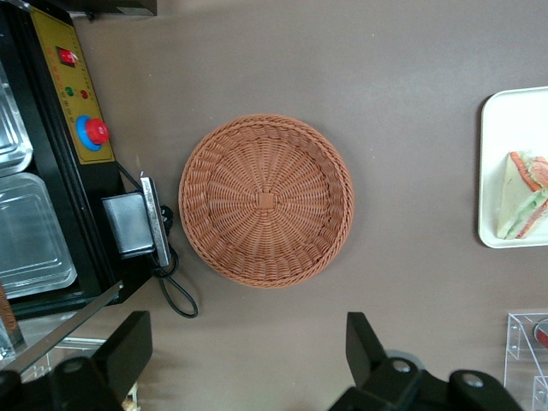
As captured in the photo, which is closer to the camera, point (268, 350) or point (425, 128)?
point (425, 128)

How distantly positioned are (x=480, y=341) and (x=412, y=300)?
0.508 ft

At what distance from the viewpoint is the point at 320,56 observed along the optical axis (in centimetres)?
54.7

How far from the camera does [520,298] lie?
605mm

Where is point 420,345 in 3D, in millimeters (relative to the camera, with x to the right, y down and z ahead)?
(280, 263, 640)

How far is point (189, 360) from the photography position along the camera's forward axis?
68.9 cm

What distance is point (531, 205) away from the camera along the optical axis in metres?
0.487

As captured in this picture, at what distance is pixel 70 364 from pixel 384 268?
57.9 cm

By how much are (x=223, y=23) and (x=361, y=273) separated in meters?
0.499

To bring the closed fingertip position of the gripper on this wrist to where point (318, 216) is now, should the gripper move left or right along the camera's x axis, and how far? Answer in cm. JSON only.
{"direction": "right", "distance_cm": 8.7}

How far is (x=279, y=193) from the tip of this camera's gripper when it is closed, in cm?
42.7

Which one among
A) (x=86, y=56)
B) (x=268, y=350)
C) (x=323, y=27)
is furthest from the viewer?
(x=268, y=350)

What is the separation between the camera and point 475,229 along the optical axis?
587mm

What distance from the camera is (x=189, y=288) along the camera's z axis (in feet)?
2.147

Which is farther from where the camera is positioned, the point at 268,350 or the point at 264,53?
the point at 268,350

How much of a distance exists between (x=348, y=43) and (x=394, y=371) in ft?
1.805

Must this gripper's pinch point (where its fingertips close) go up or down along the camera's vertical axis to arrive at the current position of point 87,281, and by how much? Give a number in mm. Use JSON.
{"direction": "down", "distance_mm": 60}

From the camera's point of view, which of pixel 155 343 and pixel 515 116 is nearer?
pixel 515 116

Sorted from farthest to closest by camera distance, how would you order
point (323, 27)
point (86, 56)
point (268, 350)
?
point (268, 350) → point (86, 56) → point (323, 27)

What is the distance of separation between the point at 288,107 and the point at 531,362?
657 mm

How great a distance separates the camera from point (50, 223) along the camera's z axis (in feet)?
1.730

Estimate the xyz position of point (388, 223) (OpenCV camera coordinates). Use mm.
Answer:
(201, 25, 597)

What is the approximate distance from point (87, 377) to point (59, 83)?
0.525m

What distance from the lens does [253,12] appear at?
1.778ft

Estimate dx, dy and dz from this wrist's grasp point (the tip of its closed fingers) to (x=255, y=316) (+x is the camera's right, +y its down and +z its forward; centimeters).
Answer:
(-2.9, 15.8, 49.2)

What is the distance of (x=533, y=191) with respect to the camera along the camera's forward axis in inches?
18.59

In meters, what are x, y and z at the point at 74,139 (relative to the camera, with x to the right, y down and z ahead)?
(-0.304, -0.106, 0.495)
